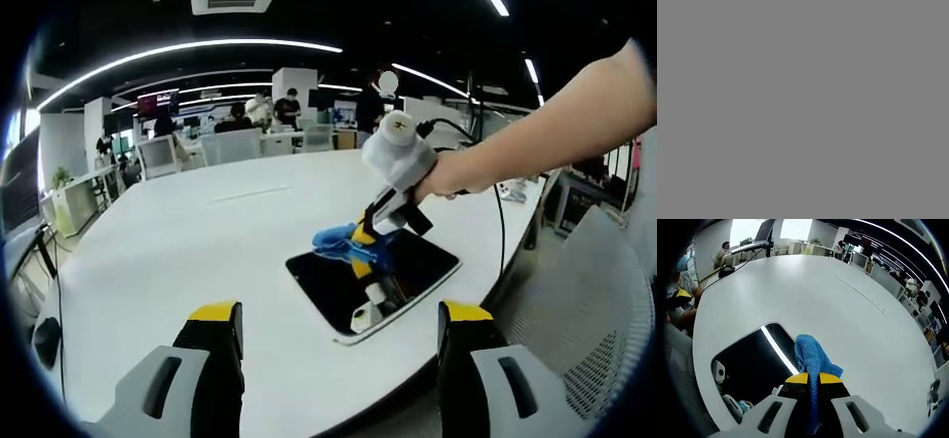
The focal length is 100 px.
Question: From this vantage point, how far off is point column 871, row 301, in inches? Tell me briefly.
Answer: Looks like 12.8 inches.

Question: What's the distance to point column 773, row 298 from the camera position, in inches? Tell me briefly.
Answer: 8.3 inches, roughly.

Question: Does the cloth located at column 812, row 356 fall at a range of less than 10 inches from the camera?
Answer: yep

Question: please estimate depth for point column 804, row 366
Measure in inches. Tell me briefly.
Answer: It's about 4.2 inches away.

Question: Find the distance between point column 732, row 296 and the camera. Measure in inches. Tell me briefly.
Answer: Its depth is about 7.7 inches.

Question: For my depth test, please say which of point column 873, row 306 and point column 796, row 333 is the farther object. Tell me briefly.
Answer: I'd go with point column 873, row 306.

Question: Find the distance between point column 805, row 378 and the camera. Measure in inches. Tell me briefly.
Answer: Its depth is about 3.5 inches.

